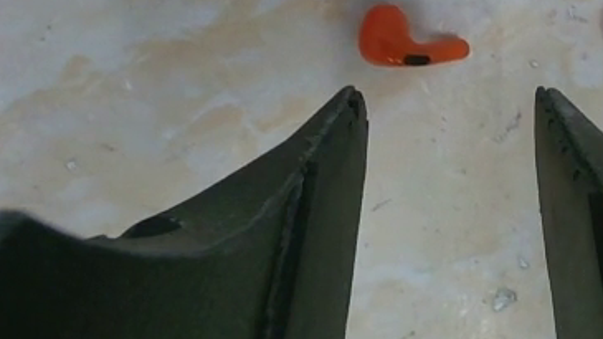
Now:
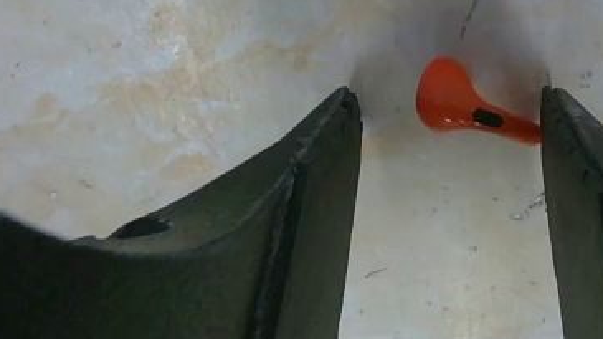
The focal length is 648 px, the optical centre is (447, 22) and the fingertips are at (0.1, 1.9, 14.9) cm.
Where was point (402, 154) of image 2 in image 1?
[410, 89]
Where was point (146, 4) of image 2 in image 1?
out of view
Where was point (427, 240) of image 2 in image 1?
[425, 169]
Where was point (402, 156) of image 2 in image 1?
[410, 90]
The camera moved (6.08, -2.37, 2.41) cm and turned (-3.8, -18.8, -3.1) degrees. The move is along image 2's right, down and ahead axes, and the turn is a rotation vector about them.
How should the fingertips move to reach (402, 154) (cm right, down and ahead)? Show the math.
Same point in image 1: (410, 89)
Lens distortion: small
With the camera's turn undone = (410, 89) rotated by (3.8, 18.8, 3.1) degrees = (624, 51)
Shift in x = 624 - 402 = 222 px
Pixels from centre = 624 - 447 = 177 px
Depth = (focal length * move right - pixels from centre * move ahead) / shift = (648 * 6.08 - 177 * 2.41) / 222 = (3939.84 - 426.57) / 222 = 3513.27 / 222 = 15.8 cm
Right of the camera = (x - centre x) * depth / focal length = (402 - 447) * 15.8 / 648 = -1.1 cm
Down from the camera = (y - centre y) * depth / focal length = (154 - 22) * 15.8 / 648 = 3.2 cm
Offset = (right, down, depth) - fingertips = (-1.1, 3.2, 15.8) - (0.1, 1.9, 14.9) = (-1.2, 1.3, 0.9) cm
Is that point where the fingertips would close? maybe
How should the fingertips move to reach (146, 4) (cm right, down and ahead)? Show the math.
Same point in image 1: out of view, so can't triangulate
Depth: about 14.5 cm
Right of the camera = (x - centre x) * depth / focal length = (146 - 447) * 14.5 / 648 = -6.7 cm
Down from the camera = (y - centre y) * depth / focal length = (4 - 22) * 14.5 / 648 = -0.4 cm
Offset = (right, down, depth) - fingertips = (-6.7, -0.4, 14.5) - (0.1, 1.9, 14.9) = (-6.8, -2.3, -0.4) cm
Is that point where the fingertips would close? no
